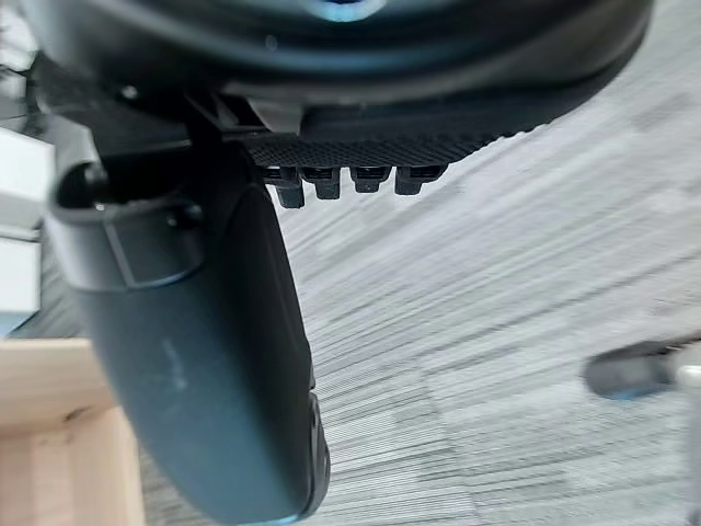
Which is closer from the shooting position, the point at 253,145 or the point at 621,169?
the point at 253,145

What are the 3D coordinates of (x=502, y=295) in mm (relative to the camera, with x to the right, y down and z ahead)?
(261, 51, 590)

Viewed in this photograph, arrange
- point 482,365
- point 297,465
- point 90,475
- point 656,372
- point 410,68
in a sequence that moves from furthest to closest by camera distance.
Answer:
point 90,475 > point 482,365 > point 656,372 > point 297,465 > point 410,68

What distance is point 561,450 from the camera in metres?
0.515

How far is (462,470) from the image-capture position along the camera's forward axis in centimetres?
58.7

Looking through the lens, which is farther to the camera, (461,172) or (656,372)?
(461,172)

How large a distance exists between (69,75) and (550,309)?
62.6 cm

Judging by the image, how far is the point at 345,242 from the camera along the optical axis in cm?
79.7

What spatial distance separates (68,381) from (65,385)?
0.018 meters

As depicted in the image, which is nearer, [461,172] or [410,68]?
[410,68]

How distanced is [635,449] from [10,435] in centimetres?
140.9

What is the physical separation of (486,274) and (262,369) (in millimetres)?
604

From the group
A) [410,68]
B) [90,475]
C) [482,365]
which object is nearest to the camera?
[410,68]

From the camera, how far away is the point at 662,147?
1.634 feet

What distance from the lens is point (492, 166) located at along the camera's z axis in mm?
632

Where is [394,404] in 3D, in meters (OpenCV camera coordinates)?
(0.079, 0.280, 0.672)

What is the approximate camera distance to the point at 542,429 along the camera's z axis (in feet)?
1.748

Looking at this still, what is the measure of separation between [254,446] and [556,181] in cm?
64.8

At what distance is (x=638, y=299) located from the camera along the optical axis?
49.0 centimetres

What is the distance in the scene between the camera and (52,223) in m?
0.048

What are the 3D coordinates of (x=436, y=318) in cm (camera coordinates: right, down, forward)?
(15.8, 10.1, 65.0)

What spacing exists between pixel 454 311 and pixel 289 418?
1.963 feet

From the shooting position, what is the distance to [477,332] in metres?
0.606
